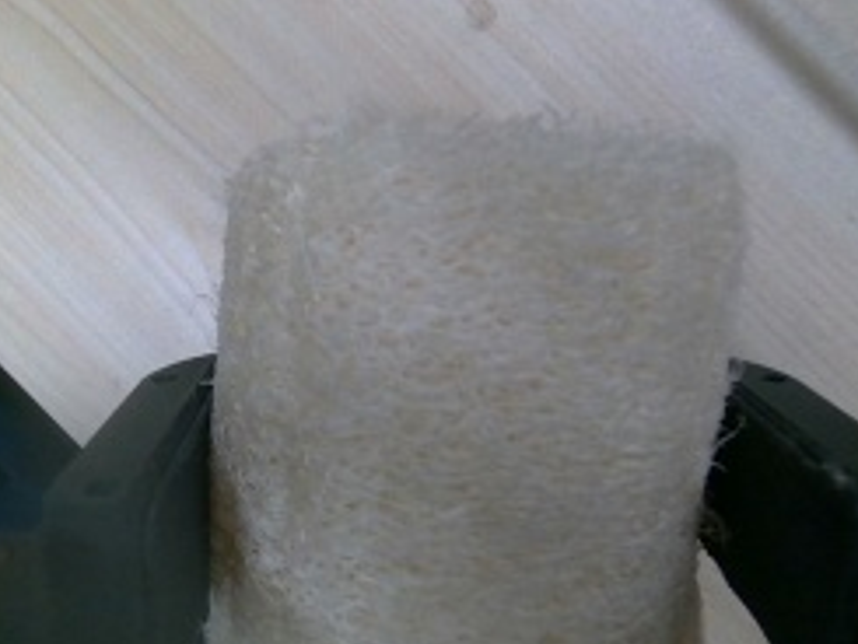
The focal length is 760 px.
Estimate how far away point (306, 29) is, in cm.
16.4
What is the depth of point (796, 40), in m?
0.139
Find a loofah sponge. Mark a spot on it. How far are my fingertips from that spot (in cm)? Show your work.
Where the fingertips would meet: at (451, 404), depth ~ 11.2 cm
Loofah sponge: at (481, 264), depth ~ 6.7 cm
Ahead = object depth - fingertip depth = 6.7 - 11.2 = -4.5 cm
Right of the fingertips ~ -0.1 cm
Down from the fingertips ~ -1.5 cm
Total distance = sqrt(ahead**2 + right**2 + down**2) = sqrt((-4.5)**2 + (-0.1)**2 + (-1.5)**2) = 4.7 cm
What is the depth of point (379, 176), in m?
0.067
